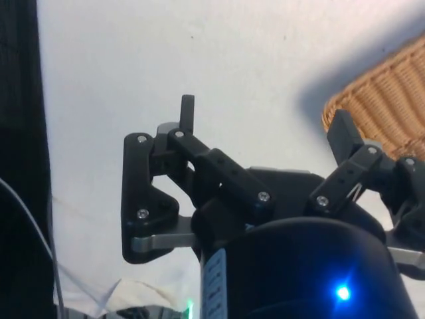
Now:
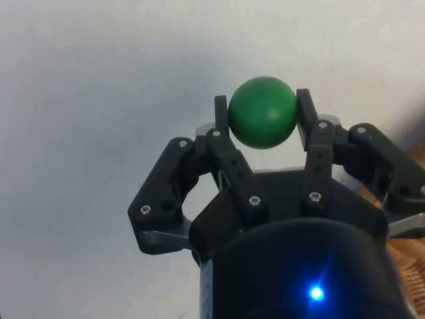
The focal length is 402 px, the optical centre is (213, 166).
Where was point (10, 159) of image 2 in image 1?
out of view
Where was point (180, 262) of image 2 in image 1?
[208, 121]
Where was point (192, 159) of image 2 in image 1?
moved
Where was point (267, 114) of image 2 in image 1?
out of view
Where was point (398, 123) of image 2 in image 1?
[403, 17]
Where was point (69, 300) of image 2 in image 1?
[110, 142]
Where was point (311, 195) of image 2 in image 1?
moved
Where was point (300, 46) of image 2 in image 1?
out of view
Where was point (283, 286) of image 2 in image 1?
on the gripper
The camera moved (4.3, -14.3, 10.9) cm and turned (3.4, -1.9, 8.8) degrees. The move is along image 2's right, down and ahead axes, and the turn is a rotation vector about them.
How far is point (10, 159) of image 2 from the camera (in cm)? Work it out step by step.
Match in image 1: out of view, so can't triangulate
Depth ≈ 38.2 cm
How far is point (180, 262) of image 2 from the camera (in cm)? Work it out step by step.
Match in image 1: (208, 121)
Lens distortion: small
Corrected for the turn = (208, 121) rotated by (-3.4, 1.9, -8.8) degrees = (216, 145)
Parallax in y = 145 − 262 = -117 px
Pixels from centre = 145 − 166 = -21 px
Depth = (focal length × move down − pixels from centre × move ahead) ÷ parallax = (402 × (-14.3) − (-21) × 10.9) ÷ (-117) = (-5748.6 − (-228.9)) ÷ (-117) = -5519.7 ÷ (-117) = 47.2 cm
